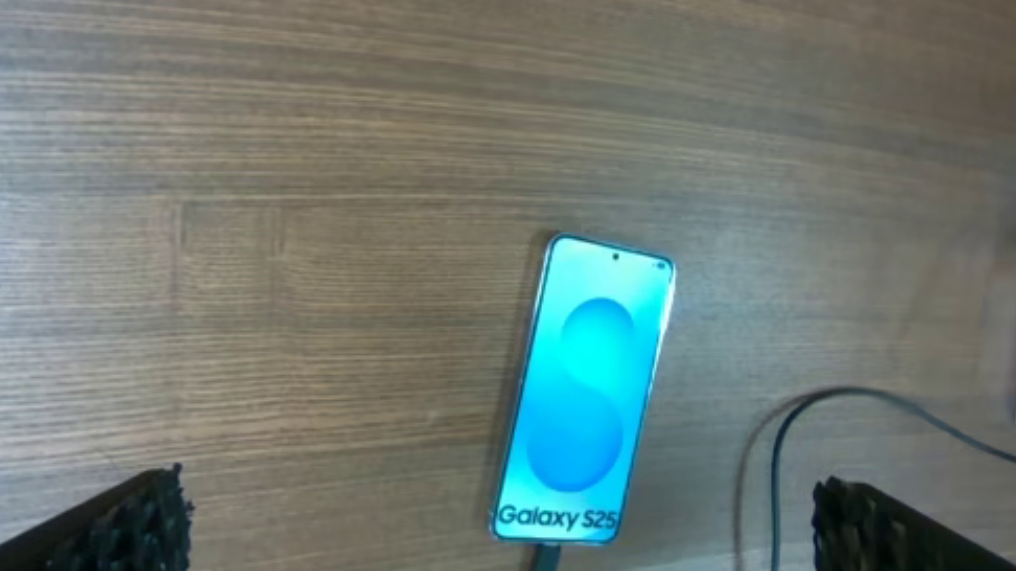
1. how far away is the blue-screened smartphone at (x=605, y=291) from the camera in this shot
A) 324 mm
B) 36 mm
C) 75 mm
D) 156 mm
A
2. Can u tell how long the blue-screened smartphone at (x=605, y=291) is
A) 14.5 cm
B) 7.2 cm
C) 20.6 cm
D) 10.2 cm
A
